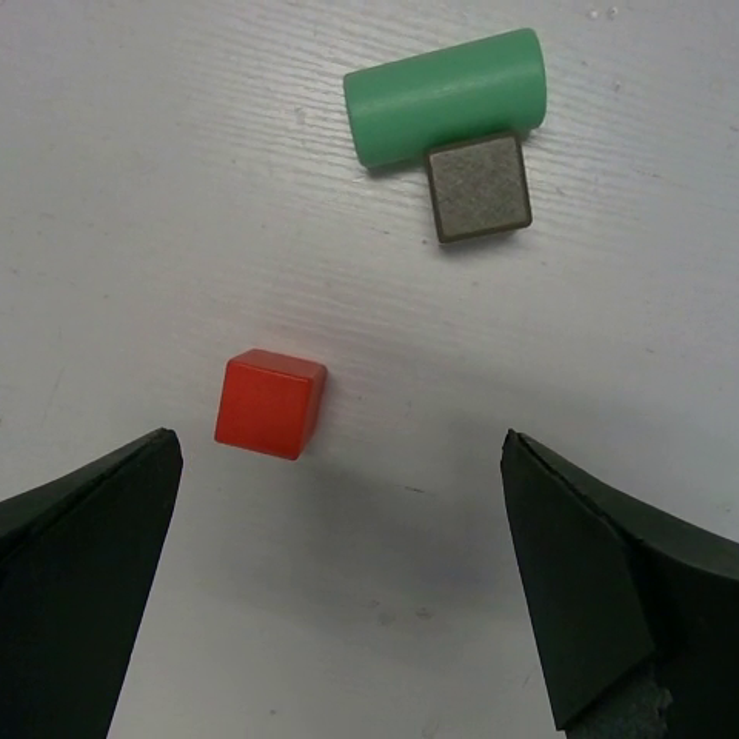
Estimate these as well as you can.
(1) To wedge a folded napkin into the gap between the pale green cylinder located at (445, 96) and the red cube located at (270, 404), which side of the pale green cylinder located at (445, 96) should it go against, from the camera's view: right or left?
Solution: Left
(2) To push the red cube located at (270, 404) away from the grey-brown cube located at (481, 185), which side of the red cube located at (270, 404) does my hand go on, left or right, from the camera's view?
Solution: Right
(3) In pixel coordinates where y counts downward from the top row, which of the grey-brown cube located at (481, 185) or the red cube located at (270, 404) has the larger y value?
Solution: The red cube
